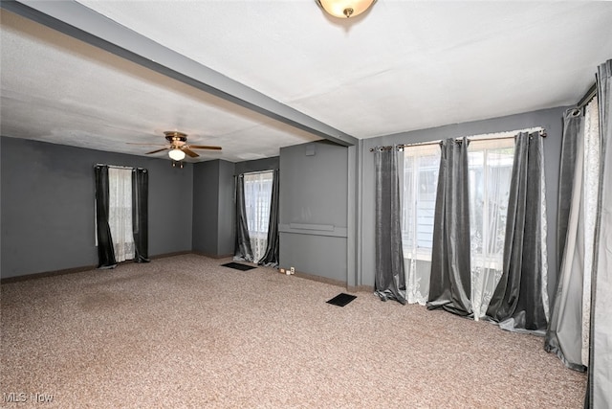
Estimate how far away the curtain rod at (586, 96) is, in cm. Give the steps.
Opposite edges: (596, 83), (577, 106)
Real span: about 26.0 cm
Apparent span = sqrt((596 - 577)^2 + (106 - 83)^2) = 30 px
Focal length: about 260 px
Depth = focal length * real span / apparent span = 260 * 26.0 / 30 = 225.3 cm
